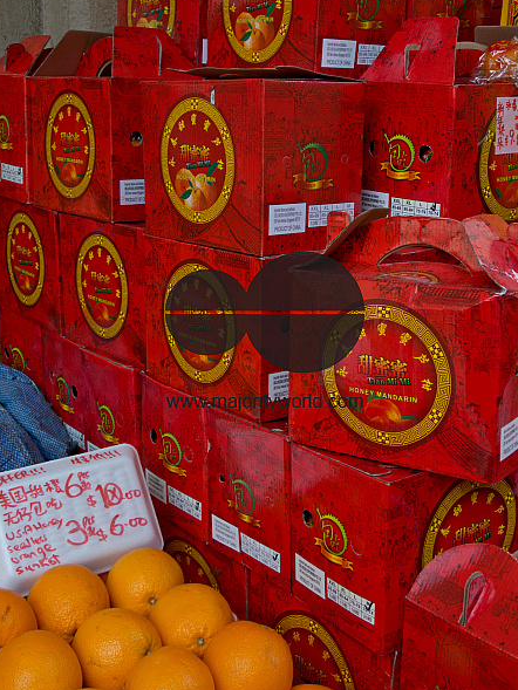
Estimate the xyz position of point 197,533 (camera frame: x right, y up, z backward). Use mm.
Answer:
(-124, -379, -1656)

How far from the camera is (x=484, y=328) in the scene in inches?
42.9

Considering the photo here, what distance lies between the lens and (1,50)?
306cm

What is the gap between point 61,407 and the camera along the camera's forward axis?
2.09 metres

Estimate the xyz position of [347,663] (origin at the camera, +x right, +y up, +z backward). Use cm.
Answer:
(14, -52, -135)

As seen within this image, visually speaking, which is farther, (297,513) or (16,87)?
(16,87)

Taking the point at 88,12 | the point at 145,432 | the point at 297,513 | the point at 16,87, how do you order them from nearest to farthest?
the point at 297,513 < the point at 145,432 < the point at 16,87 < the point at 88,12

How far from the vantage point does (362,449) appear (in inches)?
49.2

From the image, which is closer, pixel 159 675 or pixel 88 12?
pixel 159 675

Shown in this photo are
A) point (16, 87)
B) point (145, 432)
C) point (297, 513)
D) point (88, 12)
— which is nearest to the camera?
point (297, 513)

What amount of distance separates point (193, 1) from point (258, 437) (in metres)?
1.07

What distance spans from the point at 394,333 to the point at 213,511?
24.0 inches

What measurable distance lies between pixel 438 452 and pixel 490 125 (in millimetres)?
643

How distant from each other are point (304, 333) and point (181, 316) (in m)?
0.34

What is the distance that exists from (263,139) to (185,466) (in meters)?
0.68

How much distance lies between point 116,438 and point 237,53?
34.9 inches

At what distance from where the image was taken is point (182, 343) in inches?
62.3

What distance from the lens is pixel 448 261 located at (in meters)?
1.28

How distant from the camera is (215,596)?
1.30 m

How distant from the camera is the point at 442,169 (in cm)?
142

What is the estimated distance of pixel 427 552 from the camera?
126 cm

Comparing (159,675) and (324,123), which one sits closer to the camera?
(159,675)

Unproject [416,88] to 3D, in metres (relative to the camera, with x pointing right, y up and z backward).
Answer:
(0.28, 0.45, -1.43)
